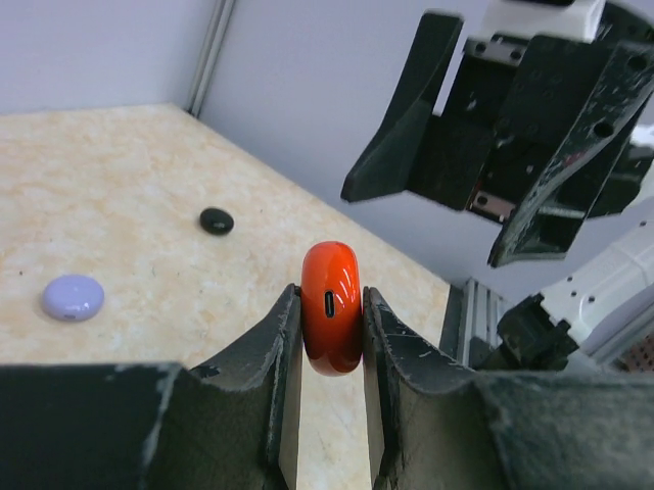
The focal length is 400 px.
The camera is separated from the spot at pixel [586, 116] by 172 millimetres.
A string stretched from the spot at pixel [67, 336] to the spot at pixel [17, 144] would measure 327 millimetres.
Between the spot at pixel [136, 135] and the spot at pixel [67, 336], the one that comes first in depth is the spot at pixel [67, 336].
